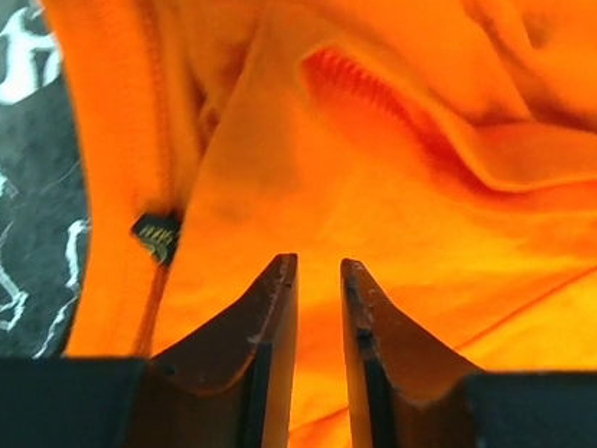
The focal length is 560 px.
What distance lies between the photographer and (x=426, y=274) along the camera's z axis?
0.620 feet

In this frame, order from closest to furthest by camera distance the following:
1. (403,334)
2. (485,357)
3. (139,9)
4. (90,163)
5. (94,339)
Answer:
(403,334) → (139,9) → (90,163) → (94,339) → (485,357)

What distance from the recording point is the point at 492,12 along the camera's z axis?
0.144 m

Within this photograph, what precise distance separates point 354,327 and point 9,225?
108mm

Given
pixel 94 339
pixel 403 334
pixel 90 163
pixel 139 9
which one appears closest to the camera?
pixel 403 334

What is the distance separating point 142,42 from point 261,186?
1.83 inches

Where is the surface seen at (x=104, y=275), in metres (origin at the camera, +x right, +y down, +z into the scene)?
(-0.056, 0.015, 0.167)

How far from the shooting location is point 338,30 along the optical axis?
133 millimetres

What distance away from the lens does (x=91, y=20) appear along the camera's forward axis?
0.424 feet

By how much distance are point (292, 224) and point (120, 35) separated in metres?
0.066

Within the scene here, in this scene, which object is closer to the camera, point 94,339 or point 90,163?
point 90,163

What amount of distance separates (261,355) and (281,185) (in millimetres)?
75

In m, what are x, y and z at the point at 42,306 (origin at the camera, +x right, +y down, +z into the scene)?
(-0.076, 0.024, 0.172)

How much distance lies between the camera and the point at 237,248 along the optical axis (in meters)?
0.161

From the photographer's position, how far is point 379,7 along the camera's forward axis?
13.6cm

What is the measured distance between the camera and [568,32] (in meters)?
0.155

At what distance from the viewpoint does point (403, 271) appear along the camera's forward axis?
18.5 centimetres

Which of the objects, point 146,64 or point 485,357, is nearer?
point 146,64

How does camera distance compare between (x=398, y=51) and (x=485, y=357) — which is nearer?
(x=398, y=51)

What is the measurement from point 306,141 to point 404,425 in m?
0.106

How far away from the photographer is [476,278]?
0.645ft

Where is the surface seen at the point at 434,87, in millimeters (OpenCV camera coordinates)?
(37, -38, 151)

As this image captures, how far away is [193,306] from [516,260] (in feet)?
0.365
